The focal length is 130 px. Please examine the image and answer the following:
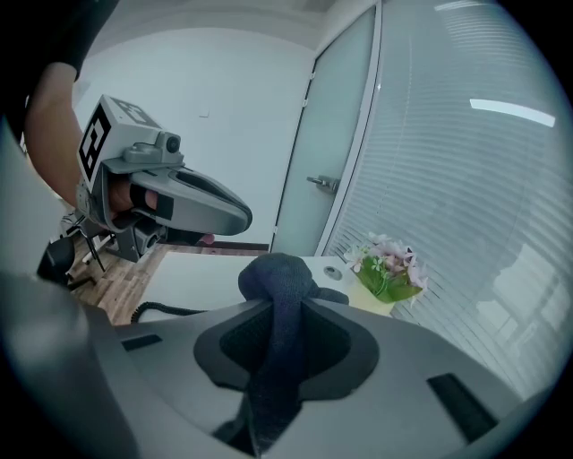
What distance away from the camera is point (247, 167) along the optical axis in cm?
123.1

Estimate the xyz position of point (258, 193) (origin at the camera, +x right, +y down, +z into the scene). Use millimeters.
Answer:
(-314, -379, 1381)

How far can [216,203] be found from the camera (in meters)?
0.10

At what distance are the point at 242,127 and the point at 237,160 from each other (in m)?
0.32

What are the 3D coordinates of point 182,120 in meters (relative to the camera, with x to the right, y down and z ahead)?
(-0.982, -1.008, 0.858)

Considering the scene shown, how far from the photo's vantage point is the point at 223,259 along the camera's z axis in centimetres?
36.6

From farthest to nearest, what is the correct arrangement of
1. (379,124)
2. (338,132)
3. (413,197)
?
(338,132), (379,124), (413,197)

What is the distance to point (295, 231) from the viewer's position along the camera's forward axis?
1.04 m

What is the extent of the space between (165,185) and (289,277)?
0.13 metres

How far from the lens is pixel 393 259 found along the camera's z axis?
0.25 meters

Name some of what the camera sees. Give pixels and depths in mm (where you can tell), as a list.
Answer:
- cloth (277,308): 93 mm
- coiled phone cord (171,310)

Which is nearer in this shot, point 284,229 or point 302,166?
point 302,166

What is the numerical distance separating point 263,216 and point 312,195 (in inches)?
32.16

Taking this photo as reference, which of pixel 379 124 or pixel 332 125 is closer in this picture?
pixel 379 124

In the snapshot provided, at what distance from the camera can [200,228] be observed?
10.1cm

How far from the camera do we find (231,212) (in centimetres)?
10.8

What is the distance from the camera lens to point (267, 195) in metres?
1.41

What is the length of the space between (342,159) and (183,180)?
2.068ft
